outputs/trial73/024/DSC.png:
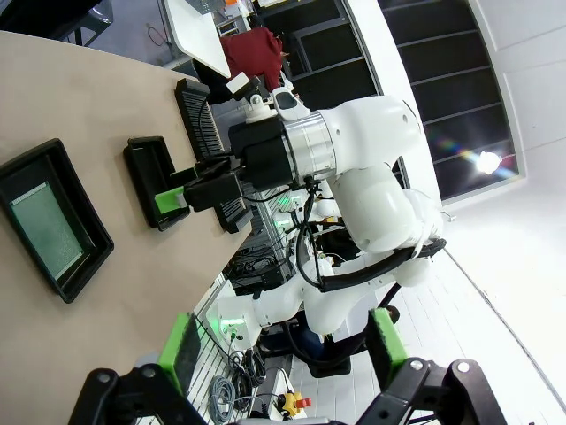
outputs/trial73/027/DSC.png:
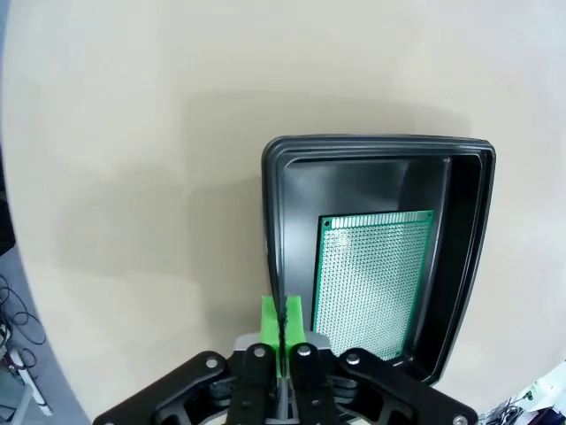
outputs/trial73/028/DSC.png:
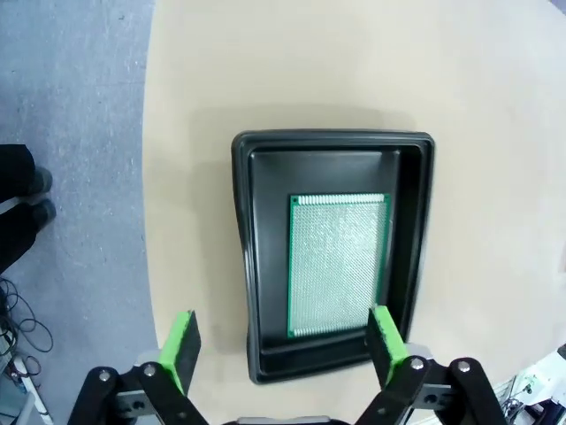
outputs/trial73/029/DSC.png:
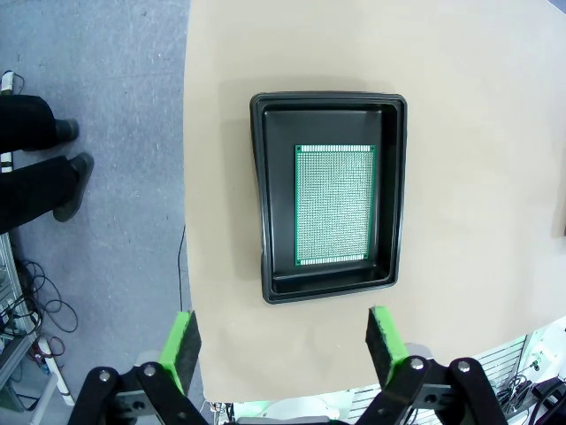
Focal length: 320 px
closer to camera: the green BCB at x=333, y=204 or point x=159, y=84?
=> green BCB at x=333, y=204
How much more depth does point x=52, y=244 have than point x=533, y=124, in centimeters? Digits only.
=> 73
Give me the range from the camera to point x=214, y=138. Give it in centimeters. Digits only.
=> 27
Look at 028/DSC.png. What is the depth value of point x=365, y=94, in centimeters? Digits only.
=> 22
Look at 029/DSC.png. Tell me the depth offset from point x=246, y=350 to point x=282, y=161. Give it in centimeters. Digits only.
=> -6
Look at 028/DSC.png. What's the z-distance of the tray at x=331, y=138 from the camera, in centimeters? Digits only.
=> 18
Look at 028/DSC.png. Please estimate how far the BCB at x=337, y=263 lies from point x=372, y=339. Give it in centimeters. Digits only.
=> 12
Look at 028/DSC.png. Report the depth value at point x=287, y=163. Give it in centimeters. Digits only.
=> 21
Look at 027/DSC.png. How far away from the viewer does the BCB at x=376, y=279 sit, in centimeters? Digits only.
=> 17
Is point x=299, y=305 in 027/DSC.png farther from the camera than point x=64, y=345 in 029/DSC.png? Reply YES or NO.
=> NO.
